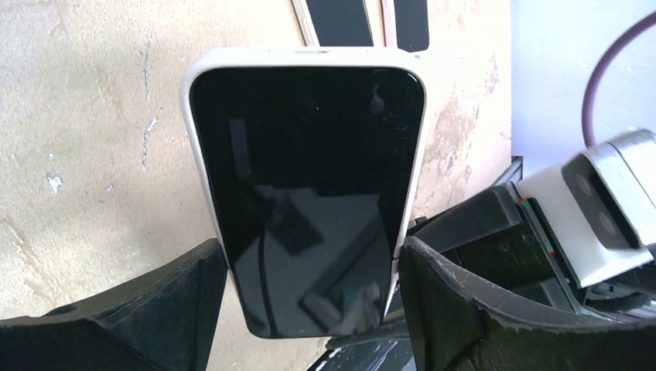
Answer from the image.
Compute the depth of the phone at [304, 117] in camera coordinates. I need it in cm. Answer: About 9.8 cm.
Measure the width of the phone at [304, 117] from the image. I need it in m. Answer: About 0.073 m.
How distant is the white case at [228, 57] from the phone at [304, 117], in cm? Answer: About 2.6 cm.
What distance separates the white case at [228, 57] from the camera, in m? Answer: About 0.088 m.
